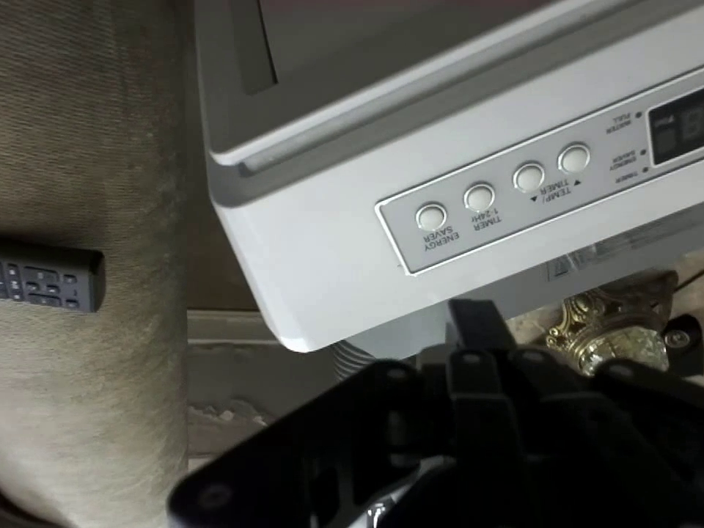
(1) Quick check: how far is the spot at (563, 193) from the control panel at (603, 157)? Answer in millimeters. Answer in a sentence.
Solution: Going straight from the spot at (563, 193) to the control panel at (603, 157) covers 24mm.
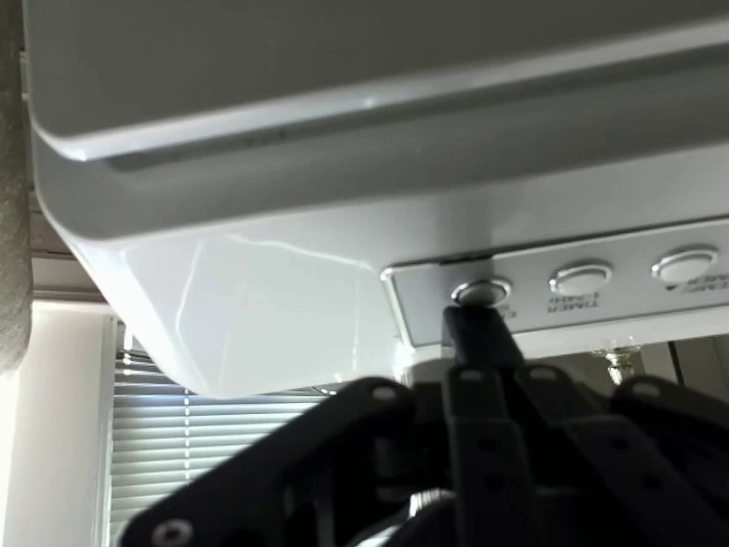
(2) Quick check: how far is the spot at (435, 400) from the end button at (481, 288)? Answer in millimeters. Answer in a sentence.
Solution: Going straight from the spot at (435, 400) to the end button at (481, 288) covers 45mm.
